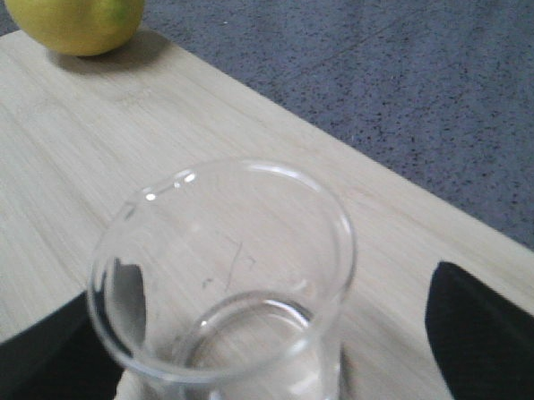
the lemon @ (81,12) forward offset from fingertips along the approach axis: 137 mm.
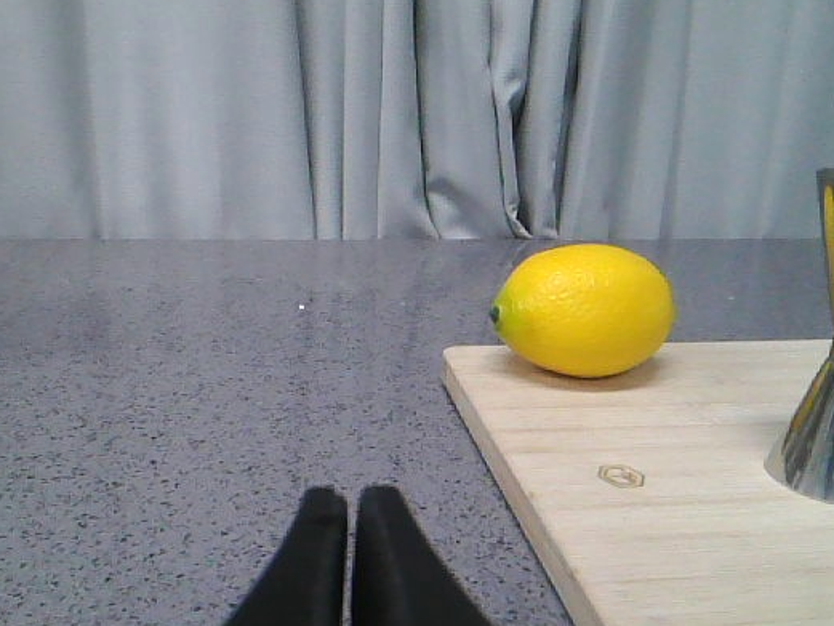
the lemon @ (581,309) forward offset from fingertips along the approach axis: 234 mm.
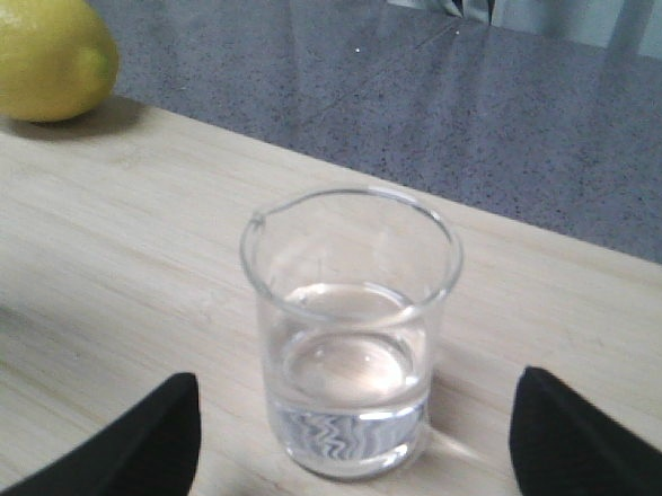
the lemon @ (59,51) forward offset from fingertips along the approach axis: 166 mm.
